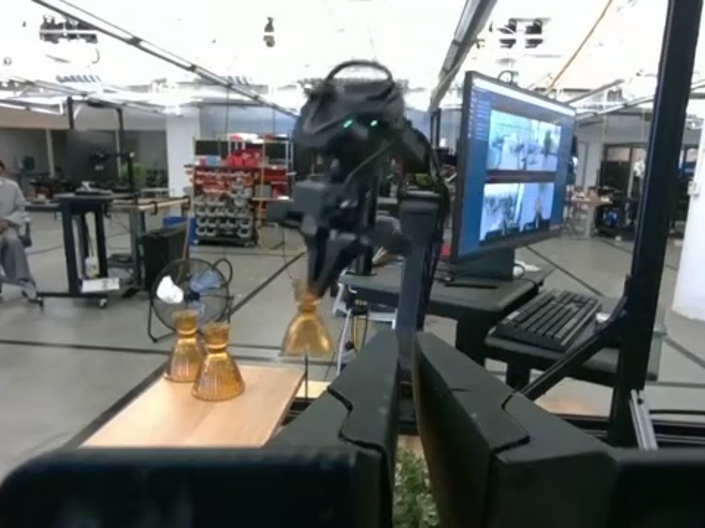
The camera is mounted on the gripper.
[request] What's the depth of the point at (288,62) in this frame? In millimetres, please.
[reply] 4003 millimetres
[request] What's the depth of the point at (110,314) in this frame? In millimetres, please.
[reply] 2978 millimetres
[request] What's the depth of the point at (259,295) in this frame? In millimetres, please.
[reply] 3266 millimetres
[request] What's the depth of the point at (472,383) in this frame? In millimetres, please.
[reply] 77 millimetres
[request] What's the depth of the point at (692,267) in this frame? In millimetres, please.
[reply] 2958 millimetres
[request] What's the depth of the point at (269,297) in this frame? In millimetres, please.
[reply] 3220 millimetres
